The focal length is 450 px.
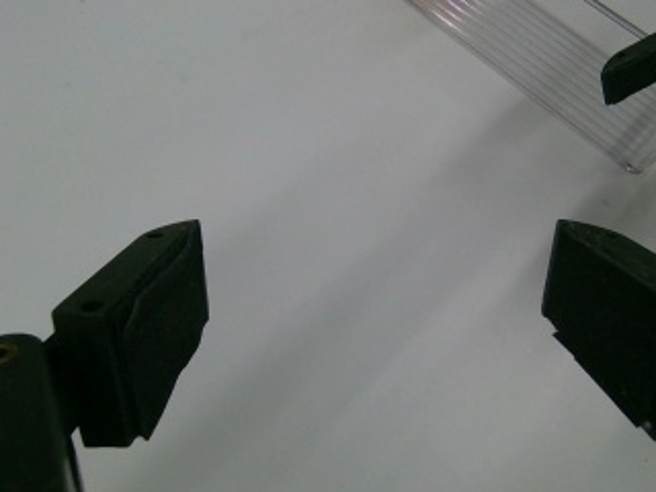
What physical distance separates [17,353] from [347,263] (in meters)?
0.177

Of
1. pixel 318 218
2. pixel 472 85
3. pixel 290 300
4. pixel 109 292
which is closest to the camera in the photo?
pixel 109 292

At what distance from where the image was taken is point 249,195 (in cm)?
24.6

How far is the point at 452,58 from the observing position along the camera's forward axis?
319 millimetres

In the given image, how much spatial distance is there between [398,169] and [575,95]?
0.521ft

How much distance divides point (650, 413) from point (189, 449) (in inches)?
6.74

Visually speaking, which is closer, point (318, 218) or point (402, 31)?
point (318, 218)

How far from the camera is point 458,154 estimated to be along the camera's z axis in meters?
0.279

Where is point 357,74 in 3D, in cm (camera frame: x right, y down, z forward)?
(2.0, -11.5, 29.9)

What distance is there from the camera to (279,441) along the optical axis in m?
0.194

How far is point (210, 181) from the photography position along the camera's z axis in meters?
0.247

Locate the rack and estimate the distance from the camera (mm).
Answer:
(579,70), 328 mm

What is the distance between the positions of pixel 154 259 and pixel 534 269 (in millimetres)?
224

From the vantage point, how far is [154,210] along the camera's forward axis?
23.6 cm

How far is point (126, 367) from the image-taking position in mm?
71

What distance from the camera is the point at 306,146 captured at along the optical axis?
0.266m

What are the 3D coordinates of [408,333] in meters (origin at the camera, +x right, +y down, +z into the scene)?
(0.041, 0.044, 0.223)

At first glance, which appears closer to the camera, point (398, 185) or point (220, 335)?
point (220, 335)
